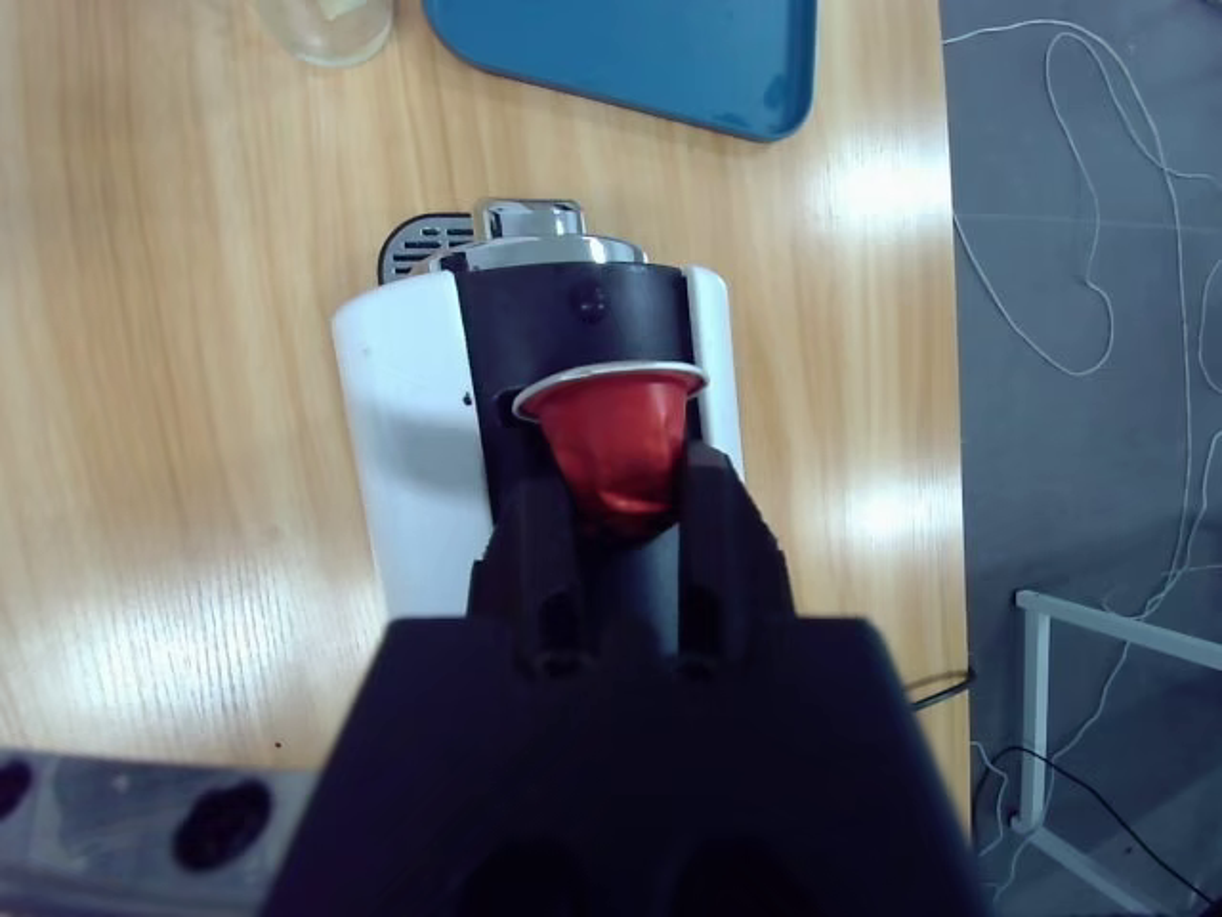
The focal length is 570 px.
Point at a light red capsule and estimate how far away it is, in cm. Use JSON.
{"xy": [615, 436], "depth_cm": 10.1}
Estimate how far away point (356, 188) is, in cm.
28.8
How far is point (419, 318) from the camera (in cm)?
11.0
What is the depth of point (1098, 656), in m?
1.764
